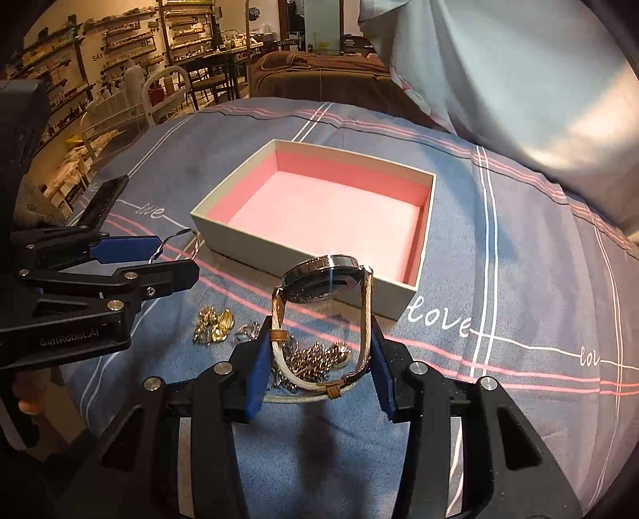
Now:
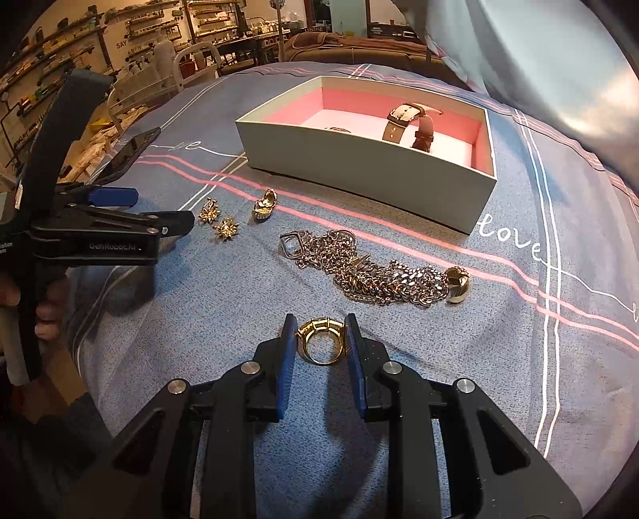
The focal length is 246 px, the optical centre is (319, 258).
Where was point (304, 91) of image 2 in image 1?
[257, 160]
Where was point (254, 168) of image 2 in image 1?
[212, 250]
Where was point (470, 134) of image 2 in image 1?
[419, 197]
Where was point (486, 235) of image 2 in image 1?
[413, 320]
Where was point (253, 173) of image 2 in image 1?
[211, 256]
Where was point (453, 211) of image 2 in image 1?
[380, 307]
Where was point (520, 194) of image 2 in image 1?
[462, 264]
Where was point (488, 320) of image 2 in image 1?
hidden
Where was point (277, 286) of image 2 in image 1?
hidden
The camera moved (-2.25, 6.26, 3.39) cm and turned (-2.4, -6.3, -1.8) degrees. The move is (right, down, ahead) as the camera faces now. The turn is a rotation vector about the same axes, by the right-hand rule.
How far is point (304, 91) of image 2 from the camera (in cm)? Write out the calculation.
Same point in image 1: (257, 160)
Lens distortion: too large to triangulate
Estimated depth ≈ 23.0 cm
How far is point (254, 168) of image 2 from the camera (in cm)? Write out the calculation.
Same point in image 1: (212, 250)
Lens distortion: too large to triangulate
Estimated depth ≈ 21.3 cm
